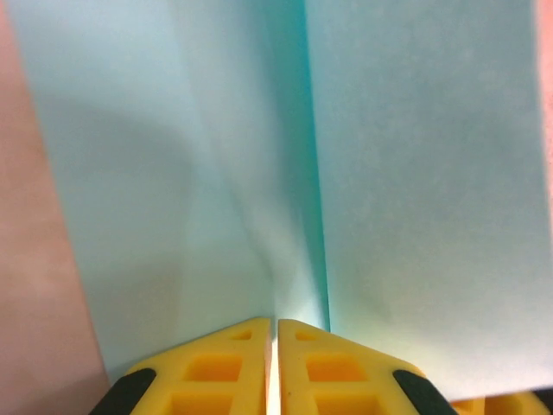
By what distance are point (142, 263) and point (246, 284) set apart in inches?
1.08

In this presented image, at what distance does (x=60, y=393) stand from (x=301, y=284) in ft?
0.20

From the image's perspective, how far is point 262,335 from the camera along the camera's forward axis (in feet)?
0.26

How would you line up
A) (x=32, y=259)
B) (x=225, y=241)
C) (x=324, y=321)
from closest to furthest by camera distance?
1. (x=32, y=259)
2. (x=225, y=241)
3. (x=324, y=321)

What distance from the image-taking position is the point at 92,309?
0.201ft

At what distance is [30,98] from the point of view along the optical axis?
47 mm

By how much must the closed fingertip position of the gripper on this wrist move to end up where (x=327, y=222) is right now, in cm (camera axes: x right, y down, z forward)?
(1.5, -3.1, 0.4)

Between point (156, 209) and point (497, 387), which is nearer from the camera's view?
point (156, 209)

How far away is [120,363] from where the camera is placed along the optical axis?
0.224 feet

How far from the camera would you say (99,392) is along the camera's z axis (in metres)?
0.07

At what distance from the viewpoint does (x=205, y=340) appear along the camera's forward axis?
0.250ft

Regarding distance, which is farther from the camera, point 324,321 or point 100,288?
point 324,321

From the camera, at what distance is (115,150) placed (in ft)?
0.18

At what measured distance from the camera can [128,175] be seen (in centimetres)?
5.9

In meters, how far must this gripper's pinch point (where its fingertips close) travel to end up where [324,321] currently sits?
0.03

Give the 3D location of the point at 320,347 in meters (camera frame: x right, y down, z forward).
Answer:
(0.011, 0.029, 0.072)

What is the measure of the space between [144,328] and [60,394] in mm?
18

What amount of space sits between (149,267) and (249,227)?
0.077 ft

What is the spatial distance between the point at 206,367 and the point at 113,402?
2.1 centimetres

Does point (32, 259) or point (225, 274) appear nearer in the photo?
point (32, 259)

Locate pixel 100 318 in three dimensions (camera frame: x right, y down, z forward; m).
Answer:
(-0.032, 0.020, 0.063)

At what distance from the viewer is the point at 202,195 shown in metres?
0.07

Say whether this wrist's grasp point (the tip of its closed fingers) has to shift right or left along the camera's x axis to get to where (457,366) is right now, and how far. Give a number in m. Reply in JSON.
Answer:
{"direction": "right", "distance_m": 0.048}

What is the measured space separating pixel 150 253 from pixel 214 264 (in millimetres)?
15

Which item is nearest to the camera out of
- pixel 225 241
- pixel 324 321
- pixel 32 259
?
pixel 32 259

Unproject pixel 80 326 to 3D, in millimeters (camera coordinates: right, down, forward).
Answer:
(-34, 21, 61)

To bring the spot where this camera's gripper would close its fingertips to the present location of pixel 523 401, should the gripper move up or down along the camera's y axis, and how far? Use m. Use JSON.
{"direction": "down", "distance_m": 0.022}
